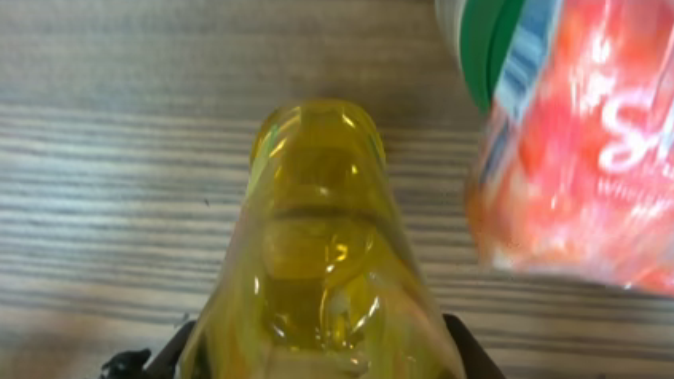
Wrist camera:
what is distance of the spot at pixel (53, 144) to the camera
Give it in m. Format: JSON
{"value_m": 0.217}
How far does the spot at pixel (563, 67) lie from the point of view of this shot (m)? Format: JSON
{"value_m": 0.077}
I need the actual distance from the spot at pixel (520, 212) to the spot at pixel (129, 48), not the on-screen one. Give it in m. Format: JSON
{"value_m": 0.162}
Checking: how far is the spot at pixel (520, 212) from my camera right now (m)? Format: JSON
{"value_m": 0.091}
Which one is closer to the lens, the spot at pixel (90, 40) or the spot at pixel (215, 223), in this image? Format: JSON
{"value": "spot at pixel (90, 40)"}
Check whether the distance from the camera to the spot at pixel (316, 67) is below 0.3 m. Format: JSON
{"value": true}
